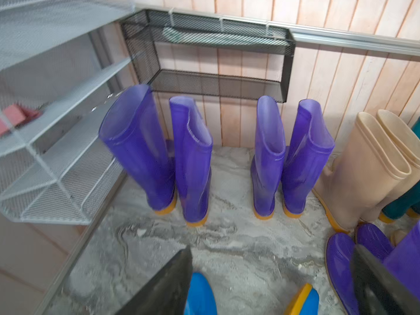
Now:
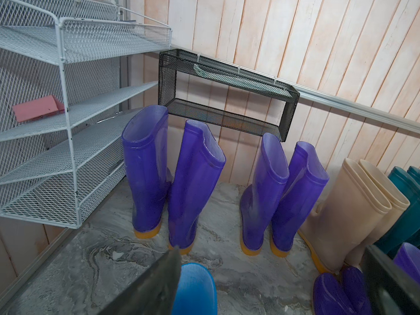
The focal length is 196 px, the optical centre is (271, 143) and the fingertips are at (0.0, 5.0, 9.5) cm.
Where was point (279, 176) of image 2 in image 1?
[274, 153]
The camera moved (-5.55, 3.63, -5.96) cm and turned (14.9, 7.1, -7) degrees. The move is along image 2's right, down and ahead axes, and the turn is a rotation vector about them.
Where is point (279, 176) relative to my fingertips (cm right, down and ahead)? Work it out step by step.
Same point in image 1: (274, 153)
Lens distortion: small
With the camera's turn undone = (274, 153) rotated by (-14.9, -7.1, 7) degrees = (245, 205)
Disparity in x = 245 − 279 = -34 px
Pixels from centre = 245 − 271 = -26 px
Depth = (focal length × move right − pixels from centre × move ahead) ÷ disparity = (196 × (-5.55) − (-26) × (-5.96)) ÷ (-34) = (-1087.8 − 154.96) ÷ (-34) = -1242.76 ÷ (-34) = 36.6 cm
Right of the camera ≈ 1.5 cm
Down from the camera ≈ 5.8 cm
From the fingertips = (right, down, depth) − fingertips = (1.5, 5.8, 36.6) − (0.0, 5.0, 9.5) = (1.5, 0.8, 27.1) cm
Between the fingers? no
